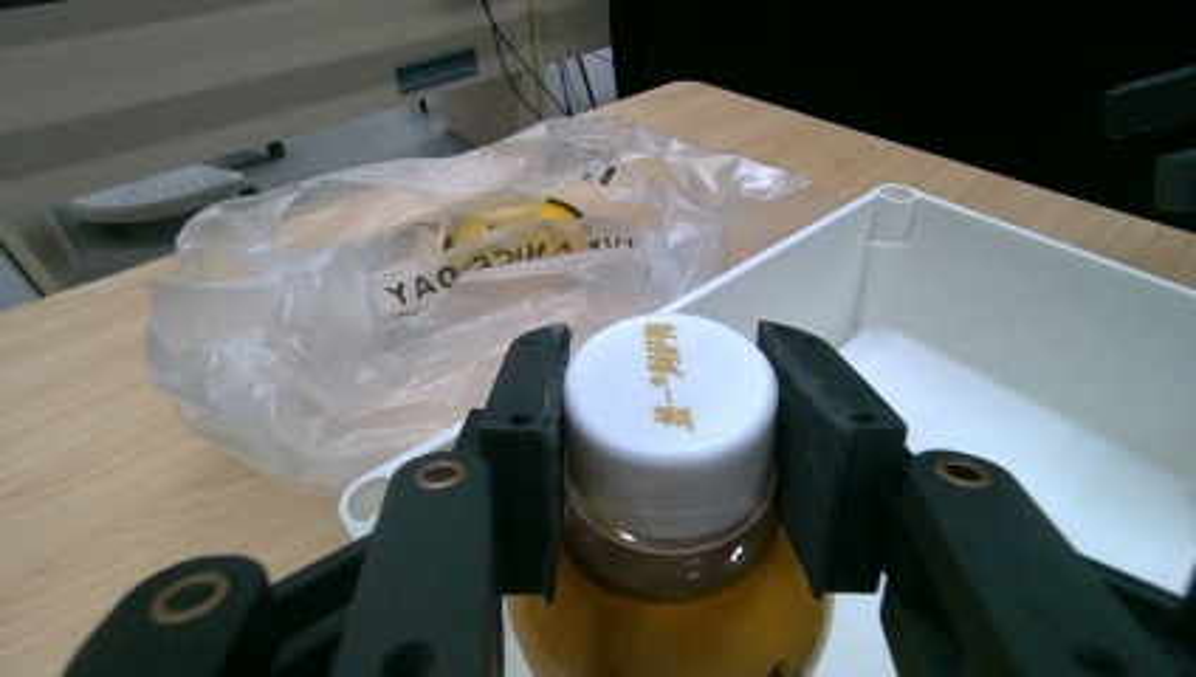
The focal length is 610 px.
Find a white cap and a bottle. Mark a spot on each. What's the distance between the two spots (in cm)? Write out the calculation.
White cap: at (669, 382), depth ≈ 8.7 cm
Bottle: at (686, 599), depth ≈ 8.3 cm
Gap across the image ≈ 2.9 cm
Depth gap = 8.7 - 8.3 = 0.4 cm
Distance = √(gap across the image² + depth gap²) = √(2.9² + 0.4²) = 2.9 cm
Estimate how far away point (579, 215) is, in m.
0.385
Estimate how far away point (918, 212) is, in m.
0.302
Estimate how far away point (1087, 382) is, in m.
0.270
